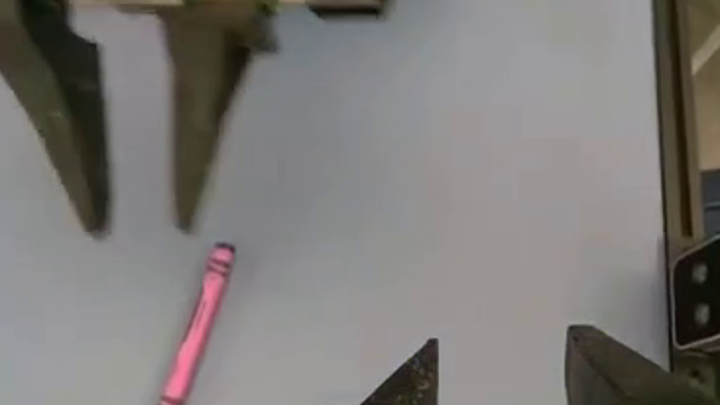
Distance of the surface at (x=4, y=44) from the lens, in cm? About 21.3 centimetres
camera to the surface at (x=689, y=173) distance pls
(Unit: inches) About 12.3 inches
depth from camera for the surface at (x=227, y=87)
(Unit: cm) About 22.9 centimetres
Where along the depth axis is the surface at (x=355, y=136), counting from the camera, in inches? About 12.7 inches
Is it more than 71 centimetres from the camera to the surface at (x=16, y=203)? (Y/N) N
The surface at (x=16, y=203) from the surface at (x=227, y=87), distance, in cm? About 13.9 centimetres
